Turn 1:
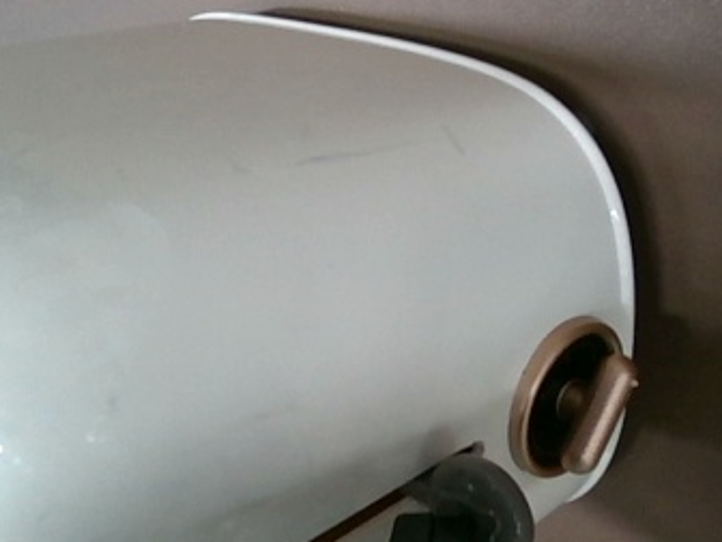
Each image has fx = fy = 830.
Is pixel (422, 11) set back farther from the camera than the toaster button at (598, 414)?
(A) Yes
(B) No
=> (A) Yes
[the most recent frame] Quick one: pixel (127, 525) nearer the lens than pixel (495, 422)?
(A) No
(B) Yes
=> (B) Yes
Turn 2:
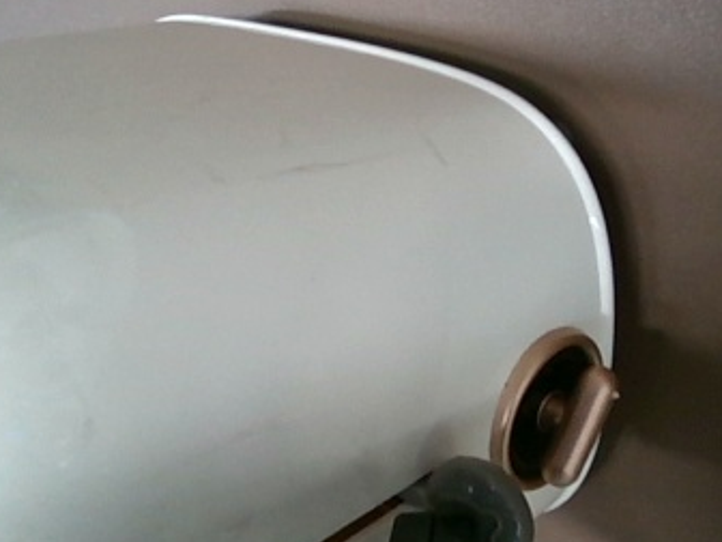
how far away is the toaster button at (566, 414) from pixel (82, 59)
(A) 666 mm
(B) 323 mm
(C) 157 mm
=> (C) 157 mm
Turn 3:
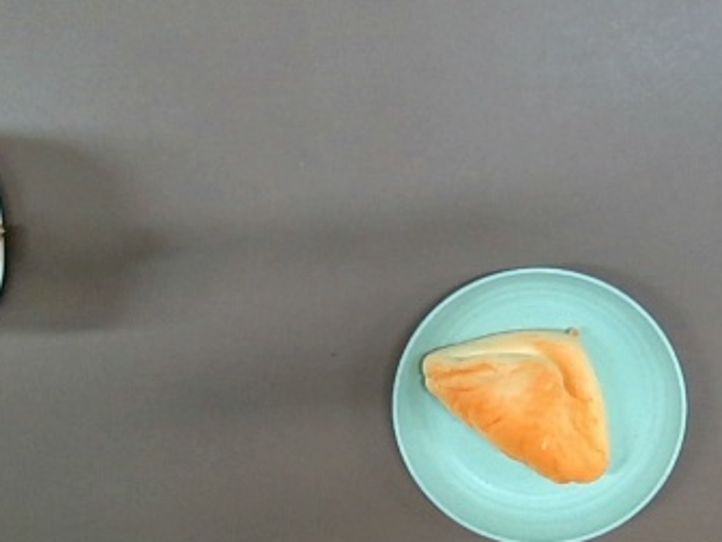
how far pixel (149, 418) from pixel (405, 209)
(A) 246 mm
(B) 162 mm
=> (A) 246 mm
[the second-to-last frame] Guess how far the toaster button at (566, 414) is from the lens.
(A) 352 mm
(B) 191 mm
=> (B) 191 mm
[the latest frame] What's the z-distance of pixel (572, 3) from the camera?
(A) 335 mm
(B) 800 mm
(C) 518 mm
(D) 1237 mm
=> (C) 518 mm
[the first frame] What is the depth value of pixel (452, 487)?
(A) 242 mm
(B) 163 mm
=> (B) 163 mm
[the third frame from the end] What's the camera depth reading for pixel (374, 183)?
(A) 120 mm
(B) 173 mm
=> (B) 173 mm
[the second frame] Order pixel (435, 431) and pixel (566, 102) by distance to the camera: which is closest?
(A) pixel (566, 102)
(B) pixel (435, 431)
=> (B) pixel (435, 431)
